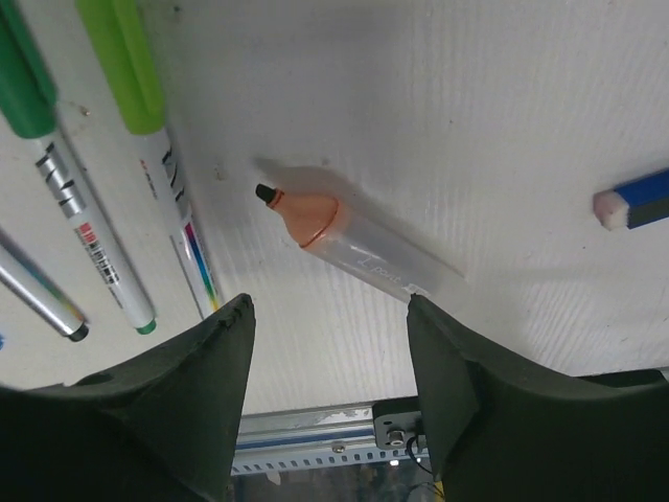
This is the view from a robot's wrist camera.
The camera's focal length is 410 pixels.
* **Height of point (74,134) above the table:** 0.000m
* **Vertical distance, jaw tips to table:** 0.026m
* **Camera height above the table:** 0.119m
